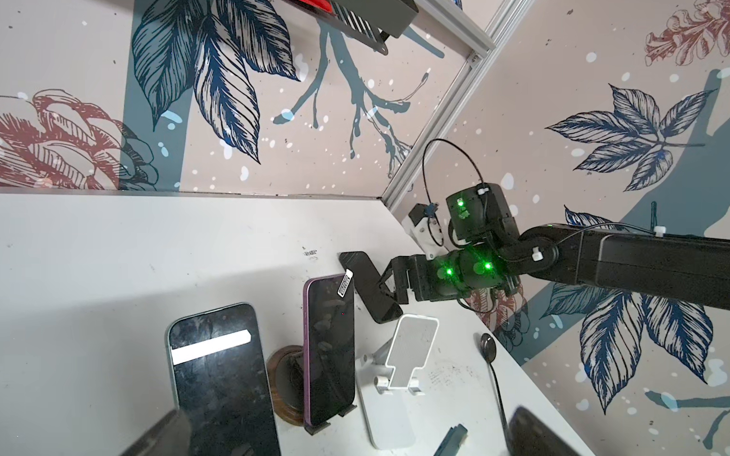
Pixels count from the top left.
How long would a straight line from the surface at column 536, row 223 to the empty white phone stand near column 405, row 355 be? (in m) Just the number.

0.457

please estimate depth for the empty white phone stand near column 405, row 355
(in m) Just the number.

0.414

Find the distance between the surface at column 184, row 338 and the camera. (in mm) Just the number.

225

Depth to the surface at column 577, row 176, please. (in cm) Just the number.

65.7

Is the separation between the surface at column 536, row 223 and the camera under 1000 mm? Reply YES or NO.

YES.

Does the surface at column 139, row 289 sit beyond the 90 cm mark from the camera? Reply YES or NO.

NO.

